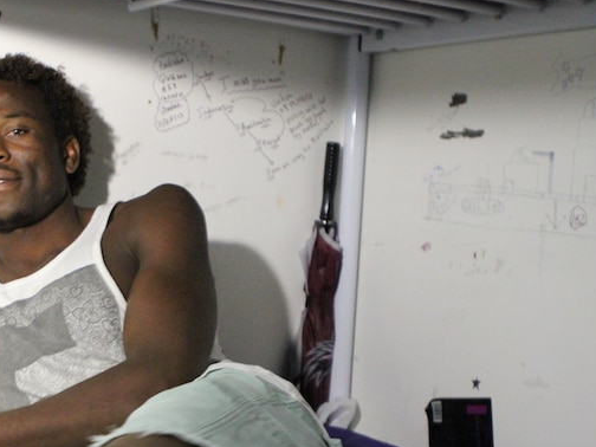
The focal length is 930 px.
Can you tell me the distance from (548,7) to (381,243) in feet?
2.07

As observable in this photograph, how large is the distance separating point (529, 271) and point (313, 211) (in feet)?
1.88

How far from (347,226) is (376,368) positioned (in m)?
0.32

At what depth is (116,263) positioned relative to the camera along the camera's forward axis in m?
1.45

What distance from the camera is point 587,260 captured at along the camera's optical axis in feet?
5.34

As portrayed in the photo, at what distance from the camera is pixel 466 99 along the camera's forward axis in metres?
1.88

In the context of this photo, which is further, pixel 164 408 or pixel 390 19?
pixel 390 19

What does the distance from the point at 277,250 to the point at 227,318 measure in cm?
19

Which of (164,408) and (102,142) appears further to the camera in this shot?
(102,142)

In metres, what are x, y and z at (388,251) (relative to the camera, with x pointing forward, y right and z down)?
(2.05, 0.20, 0.06)

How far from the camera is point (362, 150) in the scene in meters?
2.11

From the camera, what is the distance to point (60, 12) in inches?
69.3

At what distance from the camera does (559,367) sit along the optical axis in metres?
1.67

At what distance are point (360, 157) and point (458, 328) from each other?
462 millimetres

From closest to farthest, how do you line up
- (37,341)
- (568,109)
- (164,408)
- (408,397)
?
1. (164,408)
2. (37,341)
3. (568,109)
4. (408,397)

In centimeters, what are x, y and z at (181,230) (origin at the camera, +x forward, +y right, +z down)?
(143, -18, 1)

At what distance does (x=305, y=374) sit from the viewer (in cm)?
209

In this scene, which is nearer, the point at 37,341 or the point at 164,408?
the point at 164,408

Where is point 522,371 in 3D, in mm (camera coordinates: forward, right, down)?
(1737, 413, 274)

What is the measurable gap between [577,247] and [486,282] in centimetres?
22

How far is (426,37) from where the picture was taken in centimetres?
190

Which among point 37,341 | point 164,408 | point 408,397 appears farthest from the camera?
point 408,397

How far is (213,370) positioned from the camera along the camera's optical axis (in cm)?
104
